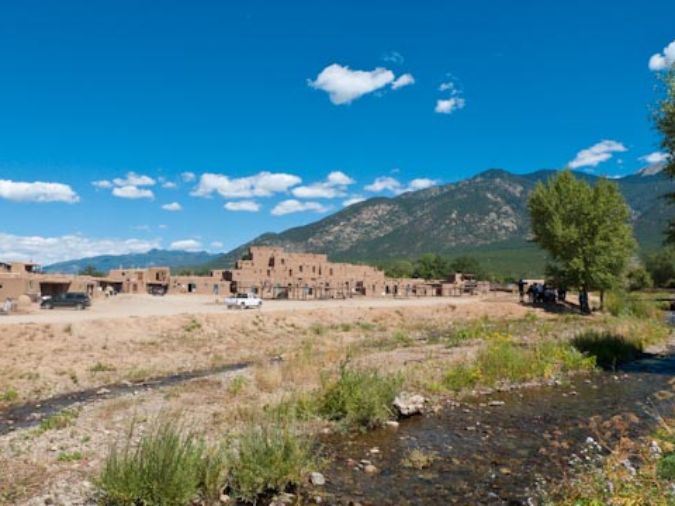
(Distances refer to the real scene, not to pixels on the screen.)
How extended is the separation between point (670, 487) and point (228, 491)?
21.8ft

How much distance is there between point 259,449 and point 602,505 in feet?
17.9

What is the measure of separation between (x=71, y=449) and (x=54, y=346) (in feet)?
48.4

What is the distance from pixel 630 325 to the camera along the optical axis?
1273 inches

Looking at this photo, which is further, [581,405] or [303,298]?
[303,298]

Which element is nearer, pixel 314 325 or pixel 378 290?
pixel 314 325

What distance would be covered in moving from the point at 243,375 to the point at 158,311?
2217 cm

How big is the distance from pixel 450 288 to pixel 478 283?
6.23m

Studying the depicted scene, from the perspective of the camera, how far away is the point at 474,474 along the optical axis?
10.8 metres

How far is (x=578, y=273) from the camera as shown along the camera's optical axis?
1877 inches

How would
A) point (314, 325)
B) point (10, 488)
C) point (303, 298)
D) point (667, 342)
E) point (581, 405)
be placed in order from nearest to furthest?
point (10, 488), point (581, 405), point (667, 342), point (314, 325), point (303, 298)

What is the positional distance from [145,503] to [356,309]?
3662cm

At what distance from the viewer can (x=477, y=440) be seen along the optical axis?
42.9ft

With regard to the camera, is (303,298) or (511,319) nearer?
(511,319)

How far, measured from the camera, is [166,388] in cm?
1896

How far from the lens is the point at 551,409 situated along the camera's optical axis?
1624 cm

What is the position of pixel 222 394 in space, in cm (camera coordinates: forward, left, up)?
(1726, 385, -473)

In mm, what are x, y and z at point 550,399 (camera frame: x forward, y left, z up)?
(17566, -6852, -4761)

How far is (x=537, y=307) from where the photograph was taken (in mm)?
51696

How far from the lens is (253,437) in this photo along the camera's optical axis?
9586 millimetres

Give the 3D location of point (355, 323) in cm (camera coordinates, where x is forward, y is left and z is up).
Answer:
(3988, -127, -538)

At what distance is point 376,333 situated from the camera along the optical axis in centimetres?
3663

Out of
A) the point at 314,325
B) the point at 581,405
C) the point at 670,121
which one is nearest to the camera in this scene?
the point at 581,405
